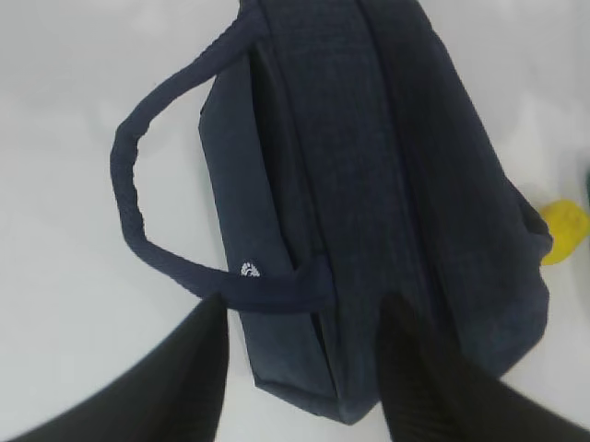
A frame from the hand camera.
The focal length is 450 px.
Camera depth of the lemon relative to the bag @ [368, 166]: farther.
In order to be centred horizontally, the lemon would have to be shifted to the left.
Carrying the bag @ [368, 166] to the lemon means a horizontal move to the right in the frame.
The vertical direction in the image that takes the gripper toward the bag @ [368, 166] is up.
